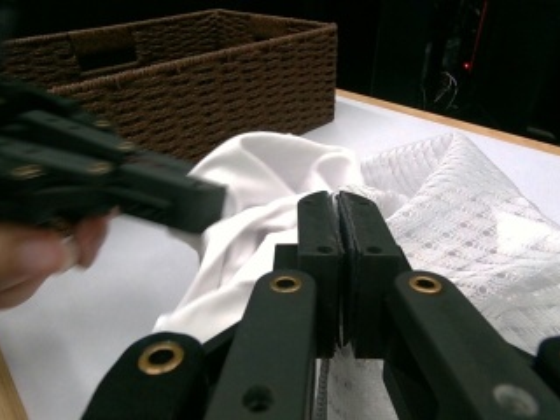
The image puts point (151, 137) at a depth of 0.350 m.
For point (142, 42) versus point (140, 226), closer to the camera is point (140, 226).
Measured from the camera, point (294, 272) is 0.075 m away.
